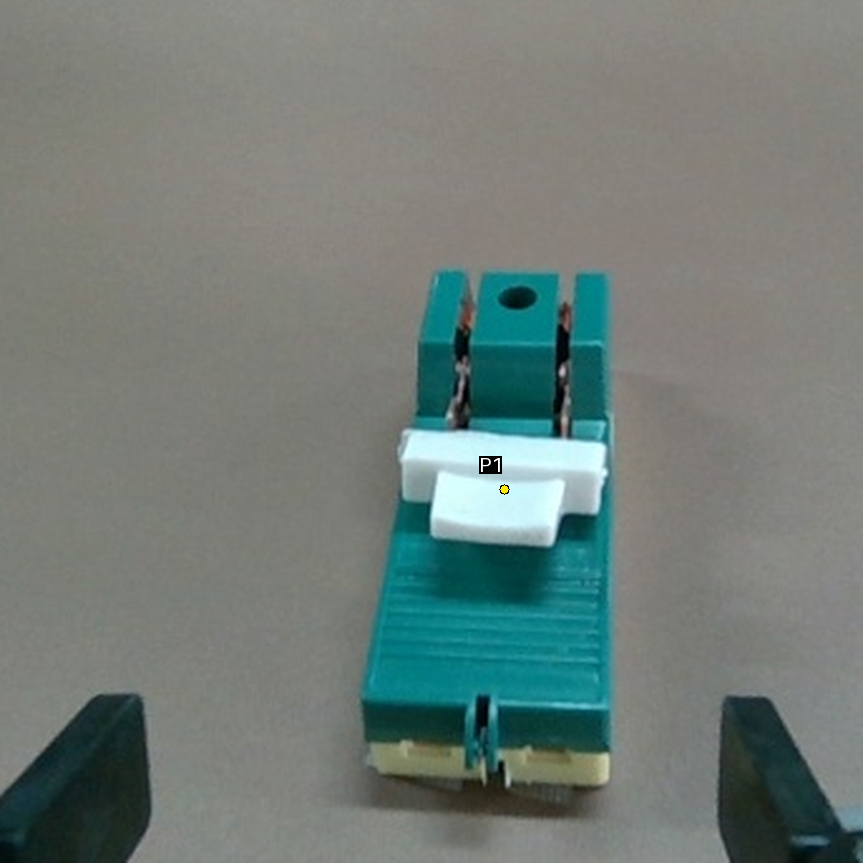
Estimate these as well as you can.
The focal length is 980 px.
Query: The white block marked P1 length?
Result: I make the white block marked P1 about 37 mm.
